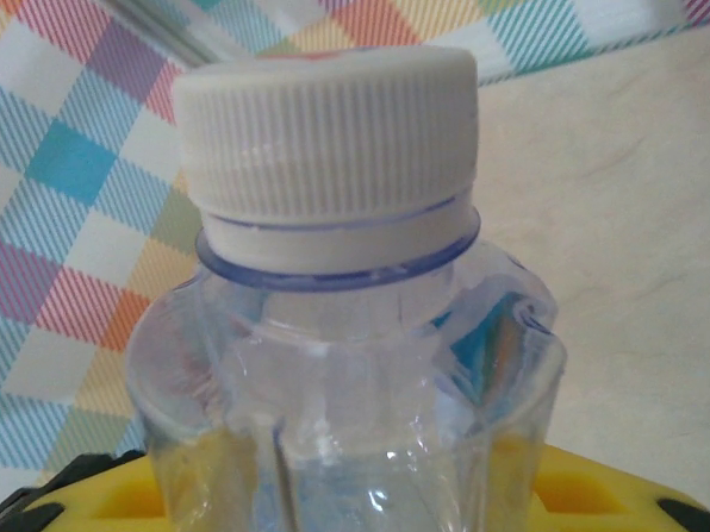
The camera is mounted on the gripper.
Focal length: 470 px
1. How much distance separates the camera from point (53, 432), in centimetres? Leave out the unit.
61.1
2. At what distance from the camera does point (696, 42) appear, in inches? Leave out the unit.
17.3
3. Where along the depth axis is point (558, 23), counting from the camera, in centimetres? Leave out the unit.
50.6
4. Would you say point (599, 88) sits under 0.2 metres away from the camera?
No.
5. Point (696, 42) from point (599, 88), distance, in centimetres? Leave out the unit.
8.3
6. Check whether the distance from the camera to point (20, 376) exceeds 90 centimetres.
No.
